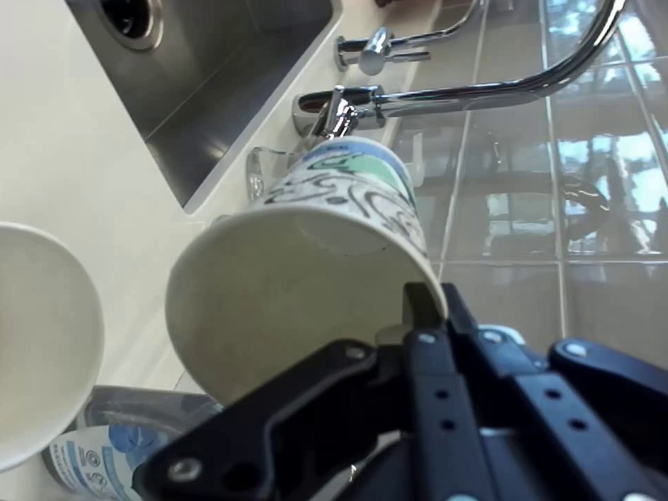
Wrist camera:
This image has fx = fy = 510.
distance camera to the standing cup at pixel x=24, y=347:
22.7 cm
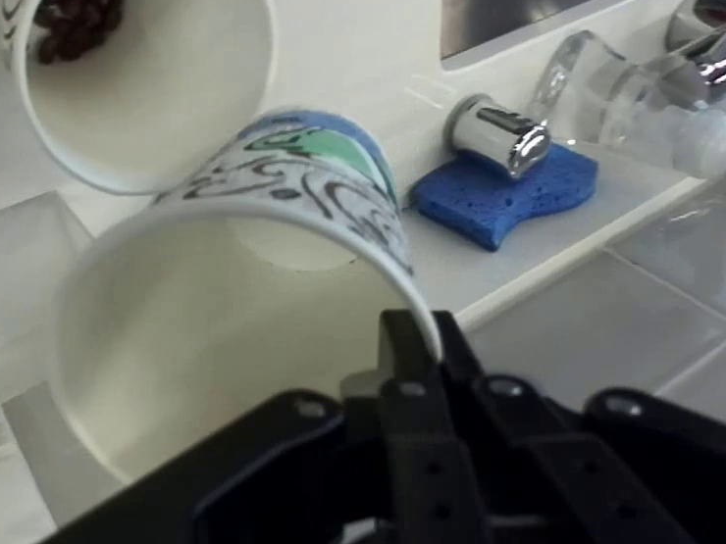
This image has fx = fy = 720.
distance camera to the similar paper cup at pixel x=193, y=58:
26.9 cm
